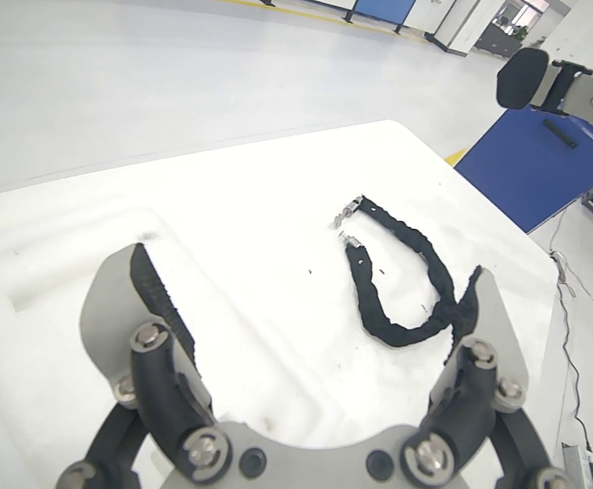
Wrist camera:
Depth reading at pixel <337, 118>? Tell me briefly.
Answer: The depth is 6.8 ft.
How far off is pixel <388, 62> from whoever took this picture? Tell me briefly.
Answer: Close to 11.5 ft.
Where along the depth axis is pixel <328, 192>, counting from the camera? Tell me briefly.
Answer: It's 1.7 ft away.
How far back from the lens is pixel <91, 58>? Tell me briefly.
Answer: The depth is 4.7 ft.
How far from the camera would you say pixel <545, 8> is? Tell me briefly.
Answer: It's 15.3 ft away.
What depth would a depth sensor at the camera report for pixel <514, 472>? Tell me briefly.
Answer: The camera is 0.2 ft from pixel <514, 472>.
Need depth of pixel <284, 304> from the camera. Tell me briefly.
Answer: The camera is 1.1 ft from pixel <284, 304>.
